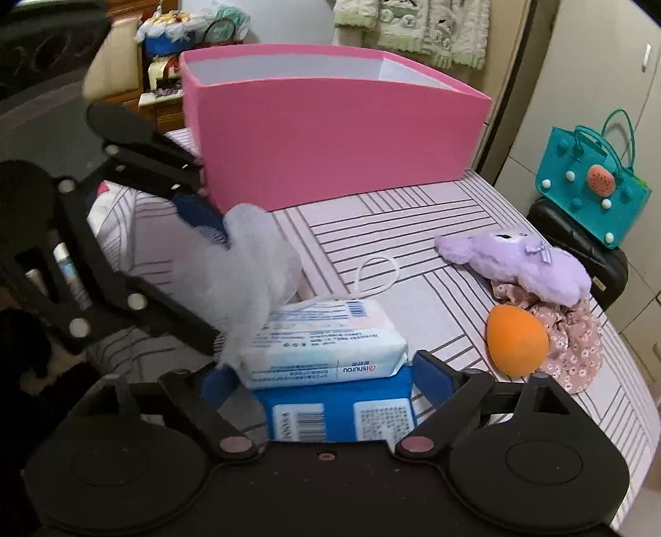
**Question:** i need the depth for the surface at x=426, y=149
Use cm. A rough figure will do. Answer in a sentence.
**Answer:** The depth of the surface at x=426, y=149 is 26 centimetres.

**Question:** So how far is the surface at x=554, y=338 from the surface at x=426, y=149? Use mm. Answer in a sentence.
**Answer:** The direct distance between the surface at x=554, y=338 and the surface at x=426, y=149 works out to 203 millimetres.

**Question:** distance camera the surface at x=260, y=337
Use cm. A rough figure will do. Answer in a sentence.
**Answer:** The distance from the camera to the surface at x=260, y=337 is 14 centimetres.

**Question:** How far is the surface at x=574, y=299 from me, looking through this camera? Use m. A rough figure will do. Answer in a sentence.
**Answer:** The estimated depth of the surface at x=574, y=299 from the camera is 0.15 metres.

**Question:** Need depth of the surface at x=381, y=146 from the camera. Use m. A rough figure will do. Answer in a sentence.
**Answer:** In this image, the depth of the surface at x=381, y=146 is roughly 0.24 metres.

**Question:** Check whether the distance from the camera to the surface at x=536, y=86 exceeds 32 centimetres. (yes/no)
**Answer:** Yes.

